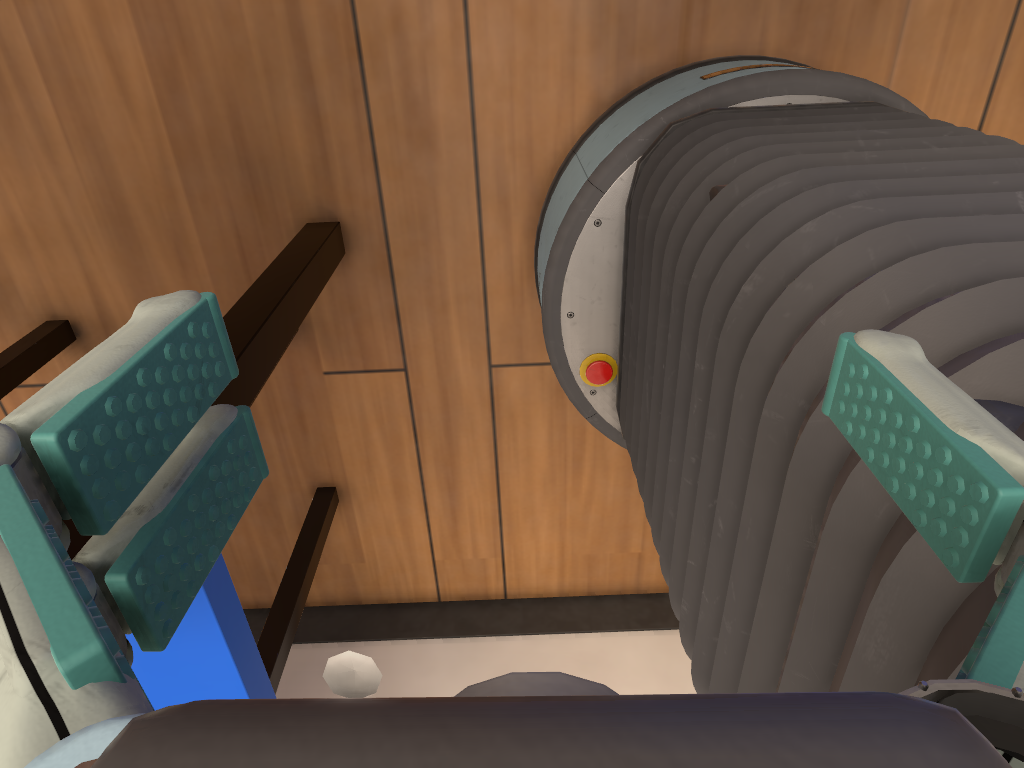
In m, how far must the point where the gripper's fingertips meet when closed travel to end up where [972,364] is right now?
0.19

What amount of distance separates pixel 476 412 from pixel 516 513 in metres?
0.24

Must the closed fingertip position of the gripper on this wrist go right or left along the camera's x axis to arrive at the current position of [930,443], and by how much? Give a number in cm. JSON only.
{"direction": "right", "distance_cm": 6.1}

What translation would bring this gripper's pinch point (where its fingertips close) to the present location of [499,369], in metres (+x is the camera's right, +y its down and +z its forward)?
(-0.025, -0.023, 0.940)

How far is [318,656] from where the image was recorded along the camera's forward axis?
4.138 ft

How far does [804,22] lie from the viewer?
0.82m

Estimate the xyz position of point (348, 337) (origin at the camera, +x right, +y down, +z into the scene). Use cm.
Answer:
(-26.5, -7.5, 103.8)

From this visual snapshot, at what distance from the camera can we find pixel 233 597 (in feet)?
2.34

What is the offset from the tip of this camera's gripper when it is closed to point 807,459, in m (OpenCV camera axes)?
(0.130, 0.035, 0.158)

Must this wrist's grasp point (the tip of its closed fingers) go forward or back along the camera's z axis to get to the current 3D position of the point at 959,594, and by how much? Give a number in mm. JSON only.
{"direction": "forward", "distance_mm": 73}

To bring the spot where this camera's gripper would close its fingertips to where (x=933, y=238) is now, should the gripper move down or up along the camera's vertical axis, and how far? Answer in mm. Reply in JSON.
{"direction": "up", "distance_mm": 71}

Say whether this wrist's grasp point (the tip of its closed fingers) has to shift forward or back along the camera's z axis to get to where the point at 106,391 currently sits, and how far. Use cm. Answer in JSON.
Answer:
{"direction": "back", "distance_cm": 4.0}

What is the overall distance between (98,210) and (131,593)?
103.2cm

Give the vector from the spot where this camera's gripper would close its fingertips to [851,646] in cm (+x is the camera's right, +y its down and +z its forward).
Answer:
(13.1, 10.5, 12.2)

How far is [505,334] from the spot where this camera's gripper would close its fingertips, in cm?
91.0

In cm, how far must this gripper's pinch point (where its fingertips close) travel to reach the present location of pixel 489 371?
94.3

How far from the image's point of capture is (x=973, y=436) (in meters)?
0.09

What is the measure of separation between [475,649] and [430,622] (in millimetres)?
114

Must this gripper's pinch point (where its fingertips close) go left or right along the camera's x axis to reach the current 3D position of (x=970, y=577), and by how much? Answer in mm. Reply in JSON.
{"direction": "right", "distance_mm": 62}

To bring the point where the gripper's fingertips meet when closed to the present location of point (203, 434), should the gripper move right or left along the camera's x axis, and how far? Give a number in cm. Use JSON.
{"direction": "left", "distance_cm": 6.5}
